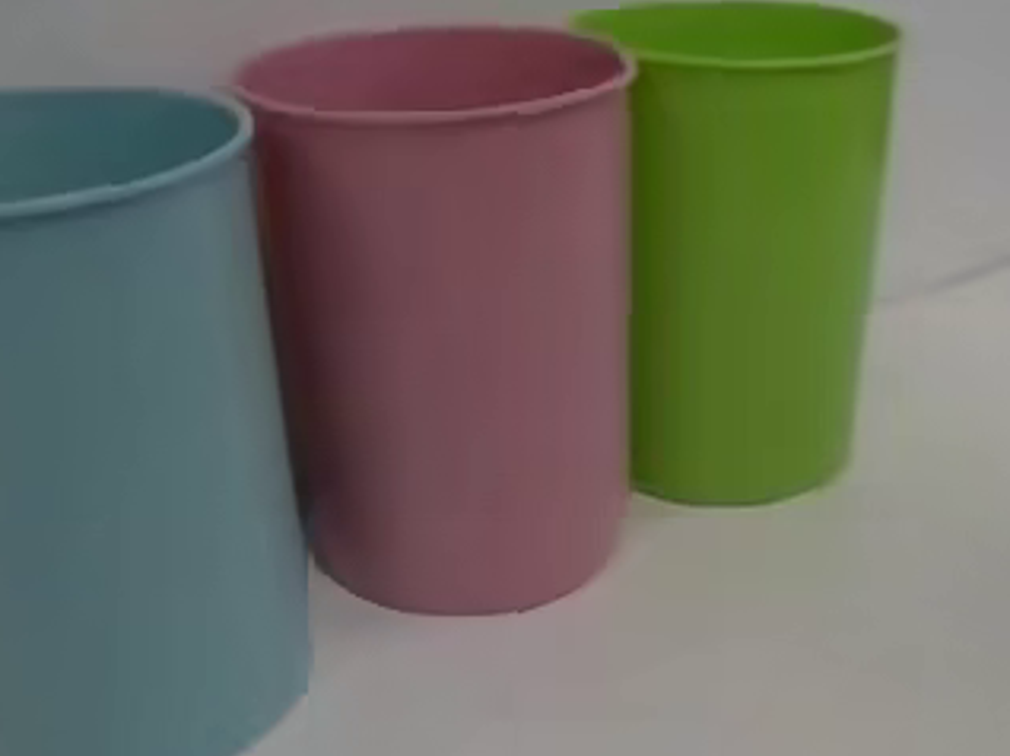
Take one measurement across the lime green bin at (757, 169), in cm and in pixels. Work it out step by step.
True span ≈ 26.2 cm
Edge pixels: (738, 1), (738, 503)
Span in pixels = 503 − 1 = 502 px
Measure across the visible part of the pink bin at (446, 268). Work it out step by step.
True span ≈ 26.4 cm
Edge pixels: (435, 30), (435, 611)
Span in pixels = 611 − 30 = 581 px
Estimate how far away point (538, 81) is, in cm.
56.4
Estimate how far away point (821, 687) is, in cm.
52.3
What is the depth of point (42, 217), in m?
0.35
